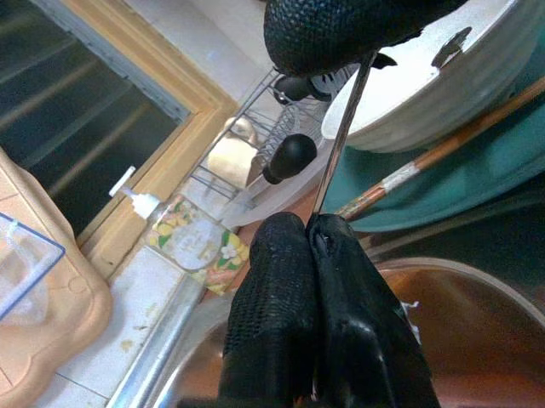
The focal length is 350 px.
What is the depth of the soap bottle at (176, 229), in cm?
42.5
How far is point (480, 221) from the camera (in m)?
0.18
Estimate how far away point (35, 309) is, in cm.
38.8
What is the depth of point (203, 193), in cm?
60.6
